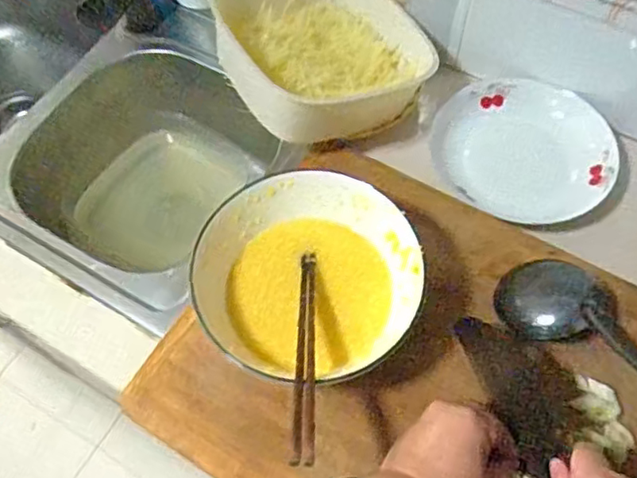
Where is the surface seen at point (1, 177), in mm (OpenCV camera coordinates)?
(-367, -71, 706)

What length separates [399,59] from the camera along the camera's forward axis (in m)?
0.68

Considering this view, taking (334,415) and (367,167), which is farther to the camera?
(367,167)

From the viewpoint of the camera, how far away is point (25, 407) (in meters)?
1.41

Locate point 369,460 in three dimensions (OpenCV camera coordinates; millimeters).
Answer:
(43, 186, 513)

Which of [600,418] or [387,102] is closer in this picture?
[600,418]

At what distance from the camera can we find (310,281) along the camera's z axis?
536mm

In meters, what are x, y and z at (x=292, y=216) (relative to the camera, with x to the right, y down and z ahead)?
(-0.024, -0.021, 0.568)

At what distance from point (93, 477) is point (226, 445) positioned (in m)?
1.00

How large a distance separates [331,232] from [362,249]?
0.111 feet

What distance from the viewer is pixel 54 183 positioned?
77.2cm

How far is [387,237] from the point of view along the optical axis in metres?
0.54

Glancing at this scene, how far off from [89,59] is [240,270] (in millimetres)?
389

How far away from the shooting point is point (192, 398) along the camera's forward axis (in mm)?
543

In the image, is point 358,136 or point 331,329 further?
point 358,136

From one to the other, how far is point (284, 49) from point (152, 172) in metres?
0.32

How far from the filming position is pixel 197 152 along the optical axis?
2.892ft

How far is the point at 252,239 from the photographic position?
1.855ft

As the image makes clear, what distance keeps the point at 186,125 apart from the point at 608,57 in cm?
54.7

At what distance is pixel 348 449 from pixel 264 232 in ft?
0.67

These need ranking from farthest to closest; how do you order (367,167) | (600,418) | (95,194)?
(95,194) > (367,167) > (600,418)

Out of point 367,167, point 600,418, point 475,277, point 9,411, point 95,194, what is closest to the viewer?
point 600,418

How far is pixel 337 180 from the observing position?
0.55 m
